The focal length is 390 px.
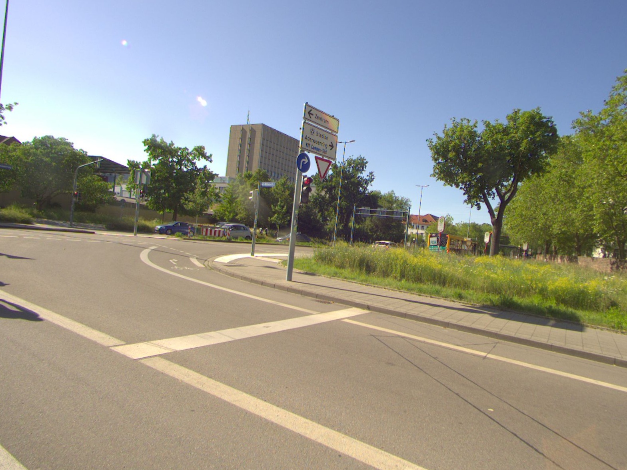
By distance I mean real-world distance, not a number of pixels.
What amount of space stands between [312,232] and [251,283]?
67.2m

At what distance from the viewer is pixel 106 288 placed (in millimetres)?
8366

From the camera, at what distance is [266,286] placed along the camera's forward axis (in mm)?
11587

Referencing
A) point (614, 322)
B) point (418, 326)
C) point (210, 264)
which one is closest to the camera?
point (418, 326)

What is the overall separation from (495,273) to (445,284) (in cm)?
235

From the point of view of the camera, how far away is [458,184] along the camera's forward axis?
89.3 feet

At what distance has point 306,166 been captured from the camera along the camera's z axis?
12234 mm

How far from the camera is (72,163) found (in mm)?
40025

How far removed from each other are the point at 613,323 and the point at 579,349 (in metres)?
3.14

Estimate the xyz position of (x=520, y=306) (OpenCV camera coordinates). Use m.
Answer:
(5.69, 1.90, 10.51)

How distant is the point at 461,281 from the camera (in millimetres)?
12860

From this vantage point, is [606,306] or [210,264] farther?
[210,264]

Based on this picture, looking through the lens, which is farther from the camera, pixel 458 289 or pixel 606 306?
pixel 458 289

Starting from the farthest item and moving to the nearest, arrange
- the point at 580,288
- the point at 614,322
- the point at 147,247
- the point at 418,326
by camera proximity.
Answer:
1. the point at 147,247
2. the point at 580,288
3. the point at 614,322
4. the point at 418,326

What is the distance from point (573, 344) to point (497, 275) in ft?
21.6

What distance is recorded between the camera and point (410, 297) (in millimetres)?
11422

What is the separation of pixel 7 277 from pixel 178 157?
51.5 m

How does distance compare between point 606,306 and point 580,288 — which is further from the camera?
point 580,288

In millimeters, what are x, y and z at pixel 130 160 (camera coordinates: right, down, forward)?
(-23747, -9341, 52940)

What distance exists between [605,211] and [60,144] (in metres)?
53.3

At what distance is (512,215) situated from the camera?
51852 millimetres

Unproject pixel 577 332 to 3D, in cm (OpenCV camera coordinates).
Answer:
(598, 213, 857)

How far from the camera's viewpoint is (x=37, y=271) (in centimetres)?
945
